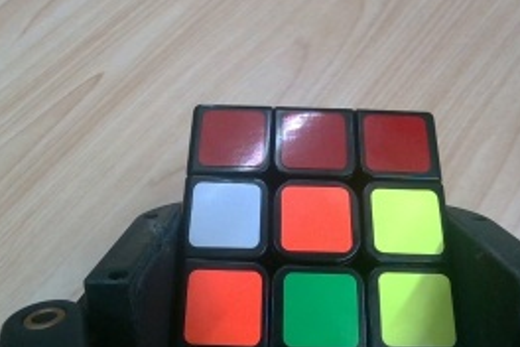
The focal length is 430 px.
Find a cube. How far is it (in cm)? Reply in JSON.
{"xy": [314, 229], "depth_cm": 9.3}
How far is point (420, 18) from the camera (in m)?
0.205
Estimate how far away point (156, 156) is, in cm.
17.9
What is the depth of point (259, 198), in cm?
9.6
